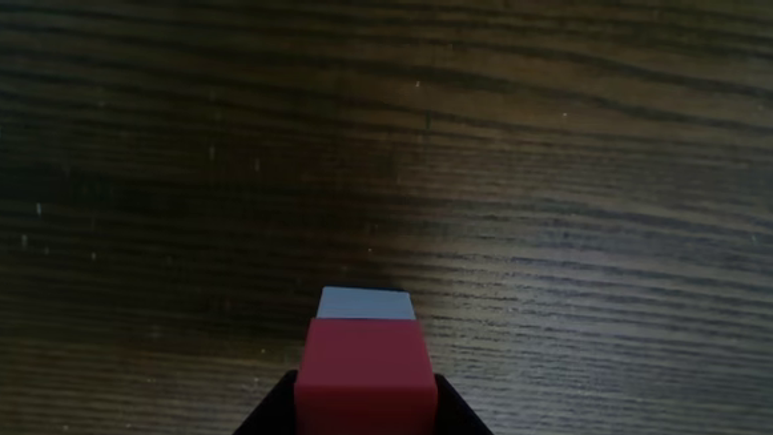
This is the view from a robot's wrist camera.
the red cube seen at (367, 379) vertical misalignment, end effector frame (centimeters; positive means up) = +1.4
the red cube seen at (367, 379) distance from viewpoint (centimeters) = 8.2
